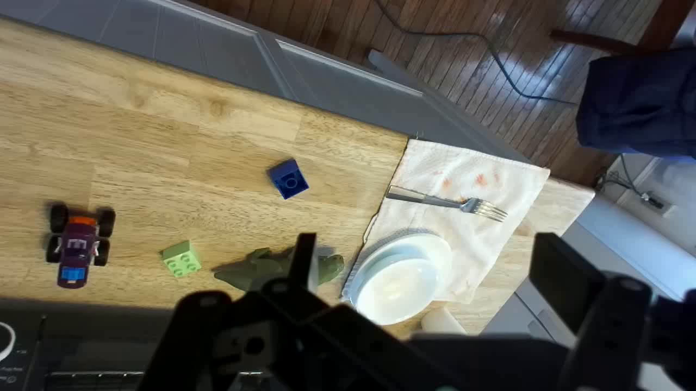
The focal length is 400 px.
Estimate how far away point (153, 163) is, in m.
0.399
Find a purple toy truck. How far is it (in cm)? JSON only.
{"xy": [77, 246], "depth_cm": 39.1}
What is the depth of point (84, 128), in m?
0.361
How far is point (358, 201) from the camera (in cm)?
51.3
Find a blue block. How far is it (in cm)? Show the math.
Position in the image: (289, 178)
Endpoints: (279, 163), (295, 195)
Size in the image = √((295 − 279)² + (195 − 163)²) = 36 px
True size ≈ 4.2 cm
Depth = focal length × true size ÷ size in the image = 400 × 4.2 ÷ 36 = 46.7 cm
